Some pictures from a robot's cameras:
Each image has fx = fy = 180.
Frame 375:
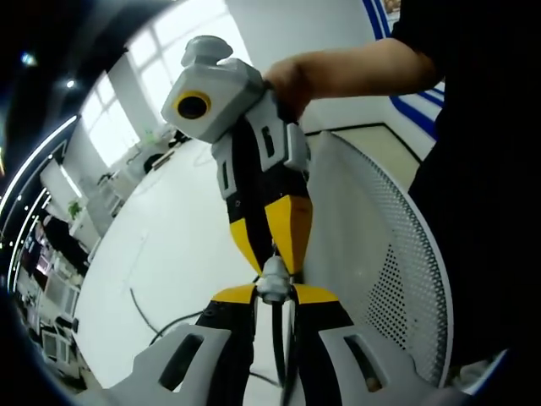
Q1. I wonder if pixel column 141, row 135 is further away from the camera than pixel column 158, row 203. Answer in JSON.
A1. {"estimate": true}

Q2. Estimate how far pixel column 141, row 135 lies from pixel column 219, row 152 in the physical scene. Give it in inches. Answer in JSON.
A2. {"estimate_in": 132.1}

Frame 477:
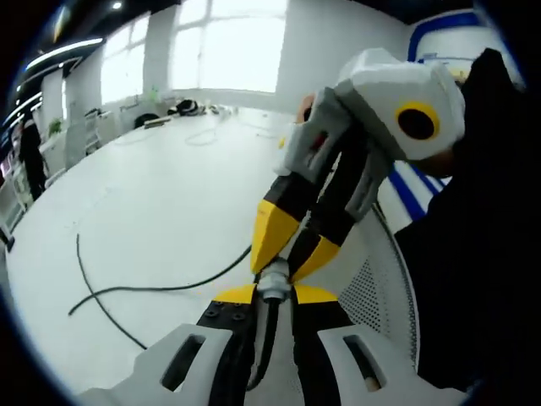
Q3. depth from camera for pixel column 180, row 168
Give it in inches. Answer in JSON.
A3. {"estimate_in": 23.9}

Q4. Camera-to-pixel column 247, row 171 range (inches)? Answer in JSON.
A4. {"estimate_in": 25.8}

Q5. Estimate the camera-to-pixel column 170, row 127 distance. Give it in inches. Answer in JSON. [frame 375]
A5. {"estimate_in": 88.8}

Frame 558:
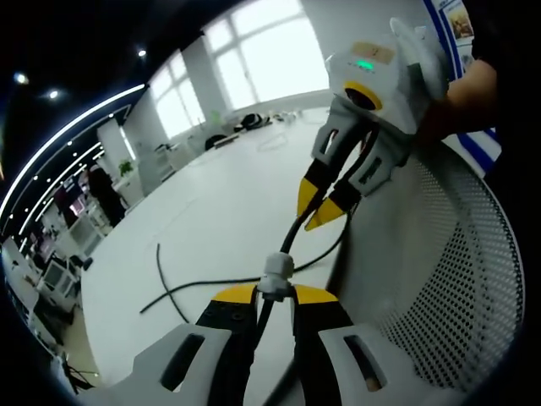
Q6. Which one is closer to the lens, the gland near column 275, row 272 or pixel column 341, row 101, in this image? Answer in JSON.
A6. {"estimate": "gland near column 275, row 272"}

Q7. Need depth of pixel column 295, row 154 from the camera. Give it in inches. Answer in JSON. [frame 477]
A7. {"estimate_in": 3.9}

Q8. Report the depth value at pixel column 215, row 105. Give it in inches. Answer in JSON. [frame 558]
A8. {"estimate_in": 105.3}

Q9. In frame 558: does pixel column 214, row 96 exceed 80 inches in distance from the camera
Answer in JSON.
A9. {"estimate": true}

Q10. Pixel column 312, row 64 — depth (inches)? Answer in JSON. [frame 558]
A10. {"estimate_in": 67.5}

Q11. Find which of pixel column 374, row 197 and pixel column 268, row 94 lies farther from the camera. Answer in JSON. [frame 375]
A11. {"estimate": "pixel column 374, row 197"}

